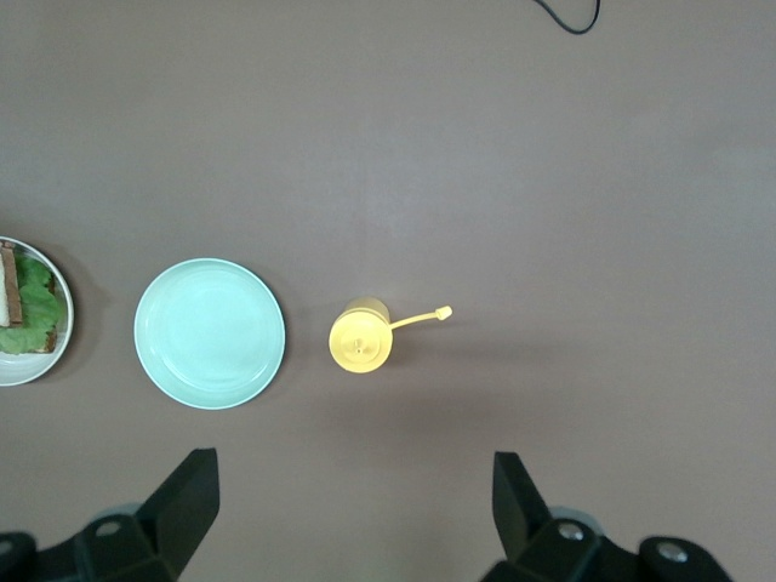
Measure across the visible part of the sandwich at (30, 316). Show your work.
True span ≈ 12.6 cm
Edges: (30, 257), (30, 352)
Apparent span = 352 - 257 = 95 px
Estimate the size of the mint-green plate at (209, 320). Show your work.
True span ≈ 19.8 cm
Edges: (209, 258), (209, 409)
Apparent span = 409 - 258 = 151 px
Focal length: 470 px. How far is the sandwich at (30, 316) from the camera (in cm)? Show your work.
Distance = focal length · true span / apparent span = 470 · 12.6 / 95 = 62.3 cm
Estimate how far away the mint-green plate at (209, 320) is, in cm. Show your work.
Distance = focal length · true span / apparent span = 470 · 19.8 / 151 = 61.6 cm
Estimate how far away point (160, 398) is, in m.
0.642
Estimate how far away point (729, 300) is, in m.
0.613
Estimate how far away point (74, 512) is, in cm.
65.9
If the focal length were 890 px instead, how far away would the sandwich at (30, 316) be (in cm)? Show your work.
Distance = focal length · true span / apparent span = 890 · 12.6 / 95 = 118.0 cm
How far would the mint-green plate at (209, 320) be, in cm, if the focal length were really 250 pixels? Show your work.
Distance = focal length · true span / apparent span = 250 · 19.8 / 151 = 32.8 cm
